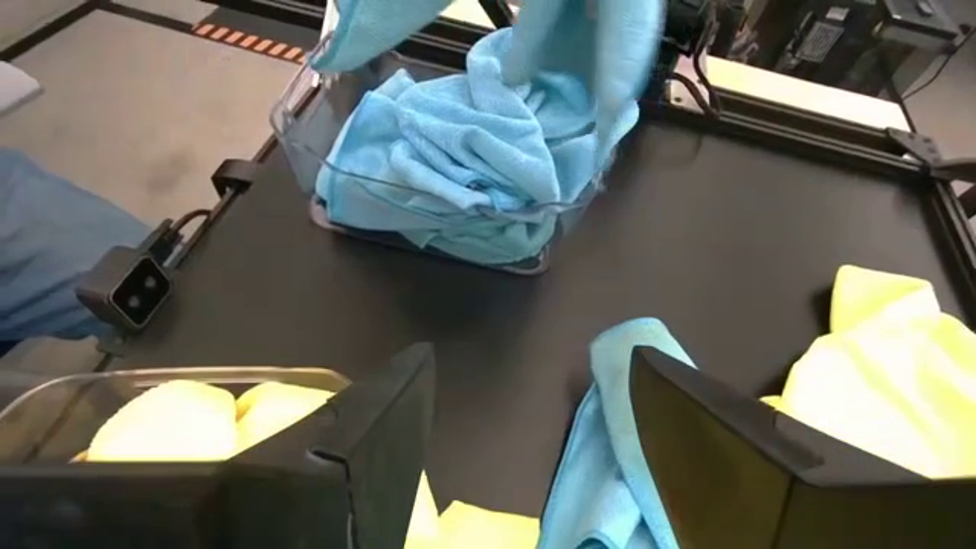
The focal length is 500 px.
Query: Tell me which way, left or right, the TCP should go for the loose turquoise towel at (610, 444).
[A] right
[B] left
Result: [A]
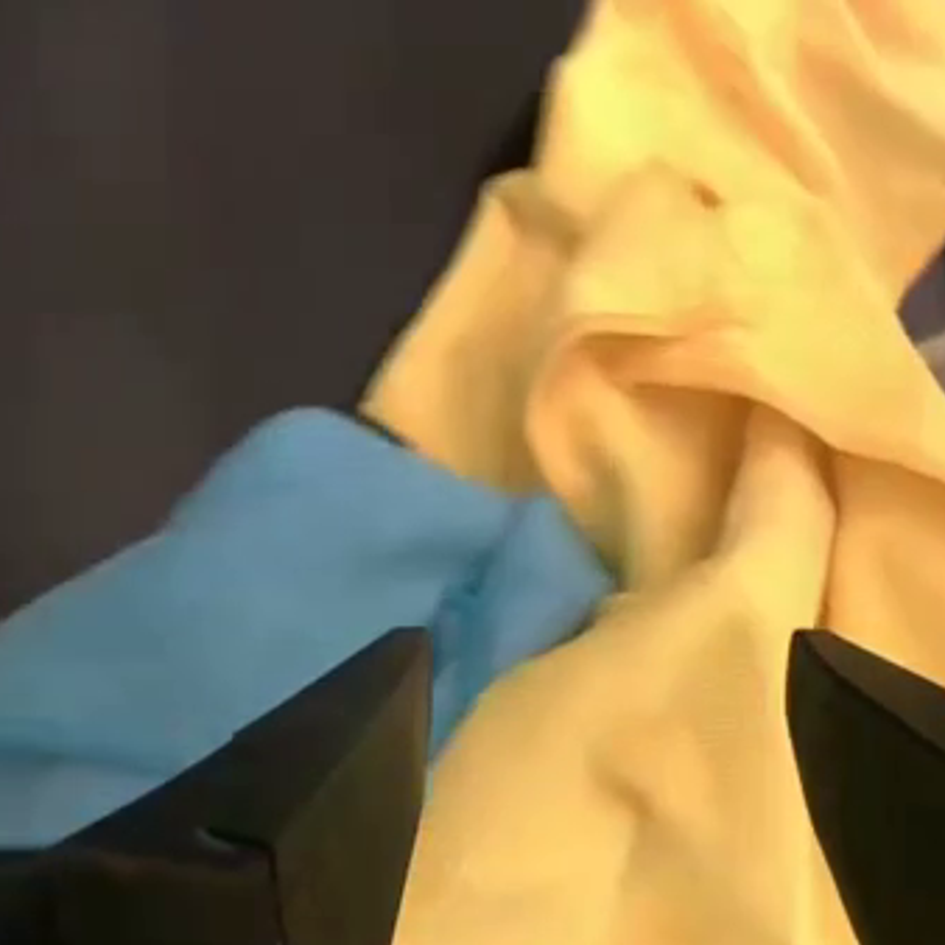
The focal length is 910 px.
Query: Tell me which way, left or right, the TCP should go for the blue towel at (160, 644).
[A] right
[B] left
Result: [B]
